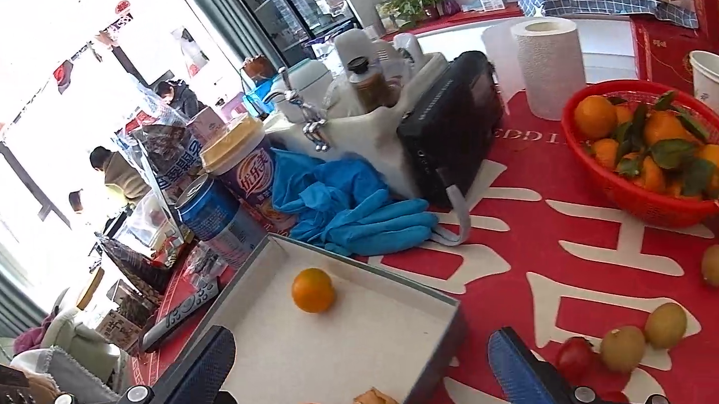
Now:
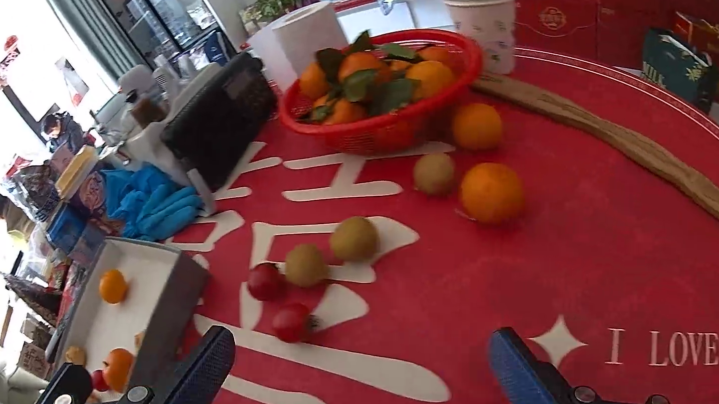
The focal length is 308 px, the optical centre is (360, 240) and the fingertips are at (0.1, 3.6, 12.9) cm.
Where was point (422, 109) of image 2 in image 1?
out of view
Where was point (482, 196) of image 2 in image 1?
out of view
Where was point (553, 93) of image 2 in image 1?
out of view
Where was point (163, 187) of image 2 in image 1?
[382, 192]
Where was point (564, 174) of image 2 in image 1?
out of view
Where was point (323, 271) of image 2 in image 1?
[639, 357]
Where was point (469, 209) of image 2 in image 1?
out of view
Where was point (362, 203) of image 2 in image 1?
[651, 279]
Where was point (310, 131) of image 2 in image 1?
[627, 188]
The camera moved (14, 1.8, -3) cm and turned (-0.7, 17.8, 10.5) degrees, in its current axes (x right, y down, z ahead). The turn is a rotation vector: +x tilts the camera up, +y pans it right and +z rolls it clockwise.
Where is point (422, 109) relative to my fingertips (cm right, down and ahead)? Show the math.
Match in image 1: out of view, so can't triangulate
Depth ≈ 16.7 cm
Right of the camera ≈ 3.6 cm
Down from the camera ≈ -7.7 cm
Offset = (right, down, depth) − fingertips = (3.6, -7.7, 16.7) − (0.1, 3.6, 12.9) = (3.5, -11.3, 3.8) cm
Between the fingers? no
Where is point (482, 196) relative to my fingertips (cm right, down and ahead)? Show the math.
Match in image 1: out of view, so can't triangulate
Depth ≈ 14.9 cm
Right of the camera ≈ 6.2 cm
Down from the camera ≈ -2.3 cm
Offset = (right, down, depth) − fingertips = (6.2, -2.3, 14.9) − (0.1, 3.6, 12.9) = (6.1, -5.9, 2.0) cm
Between the fingers? no
